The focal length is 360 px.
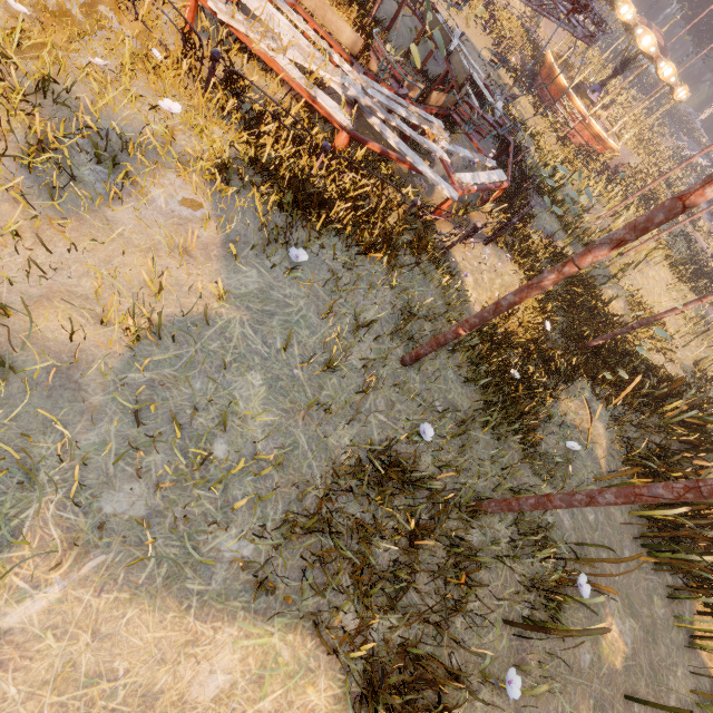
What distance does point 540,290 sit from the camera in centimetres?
352

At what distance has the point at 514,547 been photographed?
15.3ft

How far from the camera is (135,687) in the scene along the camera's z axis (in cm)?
249

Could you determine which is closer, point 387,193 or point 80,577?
point 80,577

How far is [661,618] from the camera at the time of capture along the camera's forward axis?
20.6 feet

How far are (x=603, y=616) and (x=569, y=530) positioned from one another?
1.25 meters

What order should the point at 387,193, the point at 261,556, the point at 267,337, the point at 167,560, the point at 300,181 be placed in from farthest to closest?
the point at 387,193 > the point at 300,181 > the point at 267,337 > the point at 261,556 > the point at 167,560

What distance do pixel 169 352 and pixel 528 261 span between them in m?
10.3

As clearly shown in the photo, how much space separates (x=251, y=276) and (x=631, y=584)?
315 inches

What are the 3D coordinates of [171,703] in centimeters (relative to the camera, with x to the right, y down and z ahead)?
(-132, 247, 254)

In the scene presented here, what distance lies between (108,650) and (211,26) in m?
9.38

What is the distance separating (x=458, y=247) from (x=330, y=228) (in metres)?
5.47

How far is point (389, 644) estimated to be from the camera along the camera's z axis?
343 cm

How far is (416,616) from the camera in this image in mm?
3398

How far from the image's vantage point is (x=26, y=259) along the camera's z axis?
133 inches

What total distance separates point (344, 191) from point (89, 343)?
457 centimetres

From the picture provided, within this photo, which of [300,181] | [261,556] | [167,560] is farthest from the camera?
[300,181]

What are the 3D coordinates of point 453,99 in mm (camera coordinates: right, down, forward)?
(2643, -6961, 9664)

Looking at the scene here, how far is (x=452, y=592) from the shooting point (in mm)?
4008

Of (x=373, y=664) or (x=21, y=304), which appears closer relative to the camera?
(x=373, y=664)

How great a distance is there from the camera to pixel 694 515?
7.70 meters

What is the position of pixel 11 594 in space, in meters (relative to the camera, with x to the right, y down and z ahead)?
(-2.33, 1.61, 2.41)

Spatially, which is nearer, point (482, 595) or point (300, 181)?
point (482, 595)
